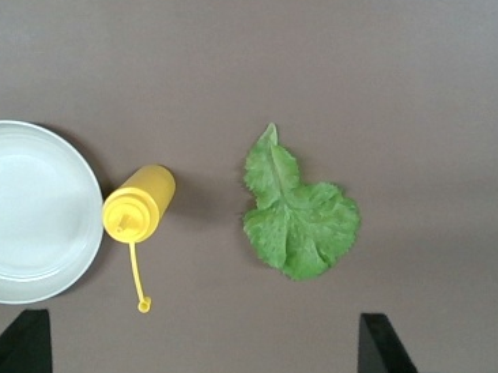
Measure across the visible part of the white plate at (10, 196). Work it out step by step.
True size ≈ 19.6 cm
Opposite edges: (10, 121), (10, 302)
Apparent size = 302 - 121 = 181 px
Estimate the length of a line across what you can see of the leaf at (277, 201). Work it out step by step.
True size ≈ 14.3 cm
Opposite edges: (244, 170), (338, 259)
Apparent size = sqrt((338 - 244)^2 + (259 - 170)^2) = 129 px
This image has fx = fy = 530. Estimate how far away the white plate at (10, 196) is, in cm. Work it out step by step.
Distance from the camera = focal length * true size / apparent size = 530 * 19.6 / 181 = 57.4 cm
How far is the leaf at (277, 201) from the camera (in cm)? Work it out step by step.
Distance from the camera = focal length * true size / apparent size = 530 * 14.3 / 129 = 58.8 cm
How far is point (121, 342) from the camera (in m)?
0.597
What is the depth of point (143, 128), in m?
0.572
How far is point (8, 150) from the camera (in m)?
0.566
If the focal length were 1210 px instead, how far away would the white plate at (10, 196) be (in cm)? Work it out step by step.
Distance from the camera = focal length * true size / apparent size = 1210 * 19.6 / 181 = 131.0 cm
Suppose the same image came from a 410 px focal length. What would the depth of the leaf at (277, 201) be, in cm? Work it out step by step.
Distance from the camera = focal length * true size / apparent size = 410 * 14.3 / 129 = 45.4 cm
